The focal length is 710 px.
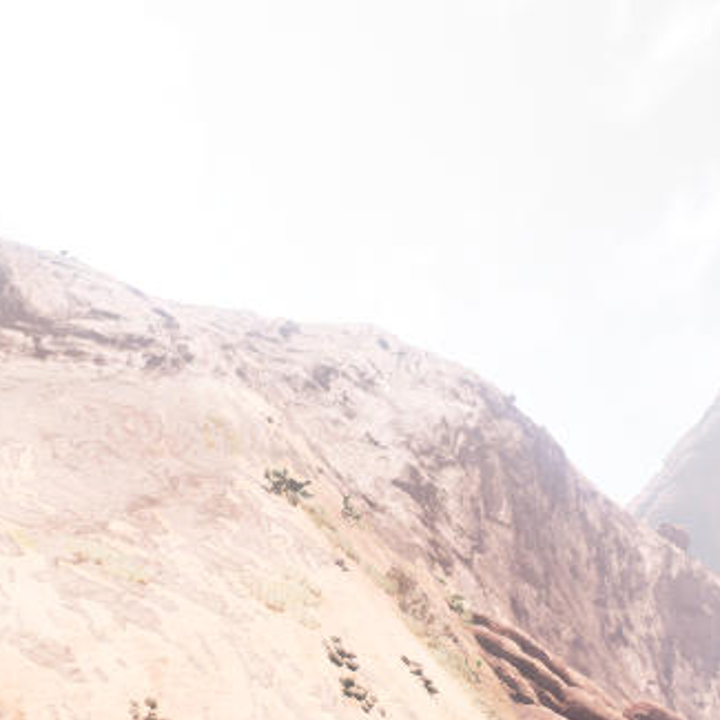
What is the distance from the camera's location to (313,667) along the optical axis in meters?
9.04

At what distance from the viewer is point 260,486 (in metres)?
16.2

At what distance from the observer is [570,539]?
4570 cm

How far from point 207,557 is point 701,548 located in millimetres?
74790

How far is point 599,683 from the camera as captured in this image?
32.4 metres

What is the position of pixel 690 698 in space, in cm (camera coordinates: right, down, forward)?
(2176, 2267, 4651)

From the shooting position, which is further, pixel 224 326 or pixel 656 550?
pixel 656 550

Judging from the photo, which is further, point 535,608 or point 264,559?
point 535,608

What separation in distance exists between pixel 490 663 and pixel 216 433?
9883mm

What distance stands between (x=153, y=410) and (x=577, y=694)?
13488mm

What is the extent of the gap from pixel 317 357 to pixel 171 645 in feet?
88.9

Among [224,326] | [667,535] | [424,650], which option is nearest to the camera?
[424,650]

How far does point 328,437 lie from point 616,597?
2784 cm

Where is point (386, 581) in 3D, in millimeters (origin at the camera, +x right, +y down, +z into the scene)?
(617, 5414, 16691)

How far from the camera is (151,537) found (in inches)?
430

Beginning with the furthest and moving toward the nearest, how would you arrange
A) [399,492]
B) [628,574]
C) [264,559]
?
[628,574] > [399,492] > [264,559]

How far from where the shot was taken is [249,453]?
18628mm

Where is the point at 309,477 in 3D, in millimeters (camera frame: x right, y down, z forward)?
(-1628, 3760, 21757)

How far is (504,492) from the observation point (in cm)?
3614

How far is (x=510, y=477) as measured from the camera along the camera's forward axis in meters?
38.0

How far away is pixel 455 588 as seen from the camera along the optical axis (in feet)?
80.5

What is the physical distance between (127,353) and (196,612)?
42.8 ft

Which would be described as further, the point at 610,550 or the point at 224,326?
the point at 610,550
